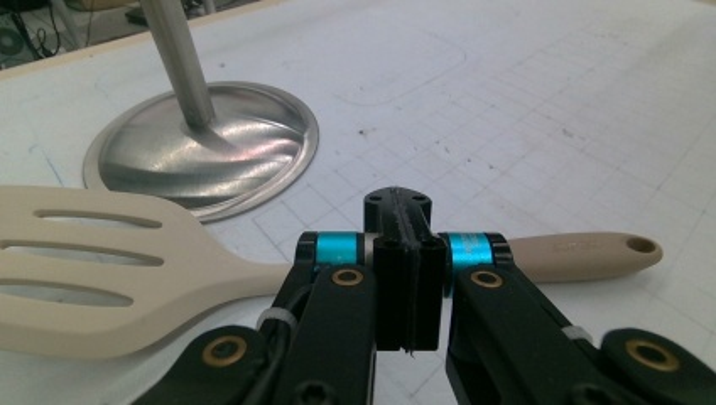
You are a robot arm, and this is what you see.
Depth to the surface at (56, 306), please. I need it in inches. Roughly is fine. Format: JSON
=> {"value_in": 5}
Depth to the surface at (635, 265), please. I need it in inches. Roughly is fine. Format: JSON
=> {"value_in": 7}
Depth to the surface at (357, 144), please. I need it in inches. Roughly is fine. Format: JSON
=> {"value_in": 10}
Depth to the surface at (80, 19), please. I need it in inches. Roughly is fine. Format: JSON
=> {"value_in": 75}
Depth to the surface at (588, 78), please. I need it in inches. Roughly is fine. Format: JSON
=> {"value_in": 12}
